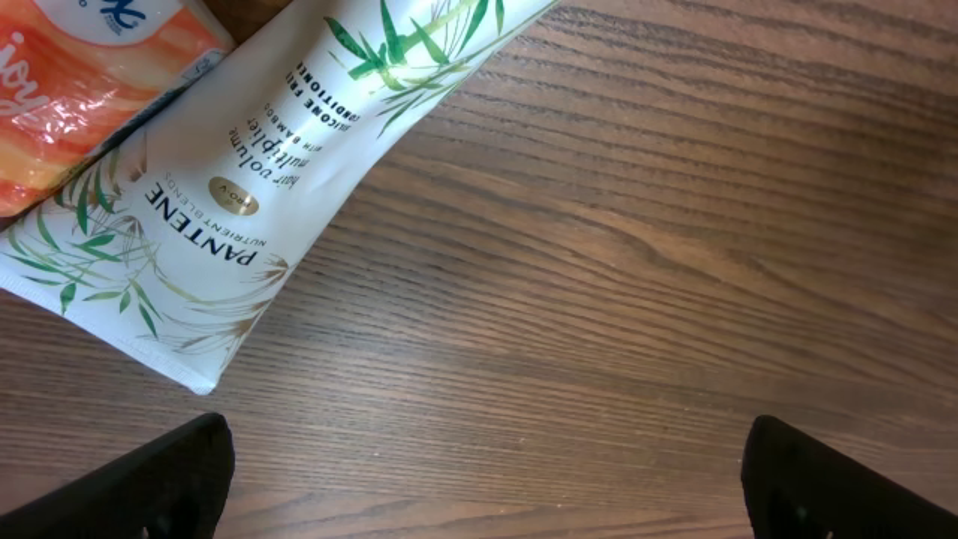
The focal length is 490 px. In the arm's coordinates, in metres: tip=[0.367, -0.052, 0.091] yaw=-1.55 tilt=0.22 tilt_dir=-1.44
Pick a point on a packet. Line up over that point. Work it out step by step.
Packet: pixel (101, 57)
Going straight down, the gripper lands at: (420, 250)
Gap right in the picture ≈ -0.077 m
Gap up in the picture ≈ 0.068 m
Picture right, in the arm's axes = (cos(yaw), sin(yaw)) = (cos(-1.55), sin(-1.55)) = (0.021, -1.000)
Picture up, in the arm's axes = (-sin(yaw), cos(yaw)) = (1.000, 0.021)
Move = gap right × picture right + gap up × picture up = -0.077 × (0.021, -1.000) + 0.068 × (1.000, 0.021) = (0.066, 0.078) m
Goal = tip + move = (0.367, -0.052) + (0.066, 0.078) = (0.433, 0.026) m
Length of the move = √(0.066² + 0.078²) = 0.102 m
Lined up to begin with (within 0.02 m)? 0.102 ≥ 0.02, so no
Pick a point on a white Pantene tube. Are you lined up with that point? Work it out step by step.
White Pantene tube: pixel (157, 253)
Going straight down, the gripper lands at: (420, 250)
Gap right in the picture ≈ -0.075 m
Gap up in the picture ≈ 0.019 m
Picture right, in the arm's axes = (cos(yaw), sin(yaw)) = (cos(-1.55), sin(-1.55)) = (0.021, -1.000)
Picture up, in the arm's axes = (-sin(yaw), cos(yaw)) = (1.000, 0.021)
Move = gap right × picture right + gap up × picture up = -0.075 × (0.021, -1.000) + 0.019 × (1.000, 0.021) = (0.017, 0.075) m
Goal = tip + move = (0.367, -0.052) + (0.017, 0.075) = (0.384, 0.023) m
Length of the move = √(0.017² + 0.075²) = 0.077 m
Lined up (within 0.02 m)? 0.077 ≥ 0.02, so no
